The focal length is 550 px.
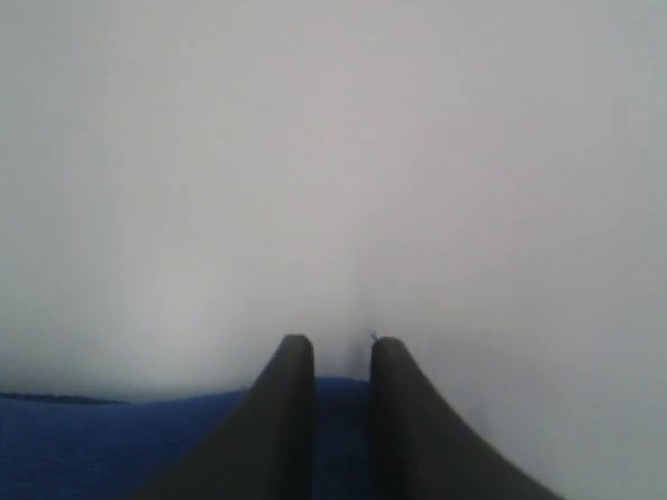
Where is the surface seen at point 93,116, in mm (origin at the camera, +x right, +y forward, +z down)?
(-73, 171, -41)

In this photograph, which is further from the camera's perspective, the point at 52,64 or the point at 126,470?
the point at 52,64

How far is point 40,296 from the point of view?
0.546 feet

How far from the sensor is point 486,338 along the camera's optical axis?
132 mm

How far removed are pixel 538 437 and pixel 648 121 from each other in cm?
7.7

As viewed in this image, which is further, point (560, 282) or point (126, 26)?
point (126, 26)

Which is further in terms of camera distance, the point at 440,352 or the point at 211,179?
the point at 211,179

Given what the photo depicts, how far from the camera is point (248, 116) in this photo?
15.6 cm

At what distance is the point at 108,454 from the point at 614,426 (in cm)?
12.0

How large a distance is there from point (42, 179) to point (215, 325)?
0.075 m

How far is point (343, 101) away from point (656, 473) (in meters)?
0.114

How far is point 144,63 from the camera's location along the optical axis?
16.8 cm

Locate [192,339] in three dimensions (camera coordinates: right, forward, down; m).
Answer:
(-0.038, 0.152, 0.024)

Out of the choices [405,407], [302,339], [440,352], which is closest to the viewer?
[405,407]

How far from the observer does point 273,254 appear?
0.488 ft

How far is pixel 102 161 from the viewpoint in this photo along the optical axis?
168 millimetres

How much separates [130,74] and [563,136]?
0.125 m

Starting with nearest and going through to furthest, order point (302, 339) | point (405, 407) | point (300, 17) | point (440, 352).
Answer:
1. point (405, 407)
2. point (302, 339)
3. point (440, 352)
4. point (300, 17)

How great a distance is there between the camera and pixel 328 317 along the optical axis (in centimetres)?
14.3

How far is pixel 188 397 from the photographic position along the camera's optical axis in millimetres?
150

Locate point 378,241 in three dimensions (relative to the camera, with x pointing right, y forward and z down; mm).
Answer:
(12, 142, -2)

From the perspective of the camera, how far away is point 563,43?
136mm

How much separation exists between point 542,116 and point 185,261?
0.101 metres
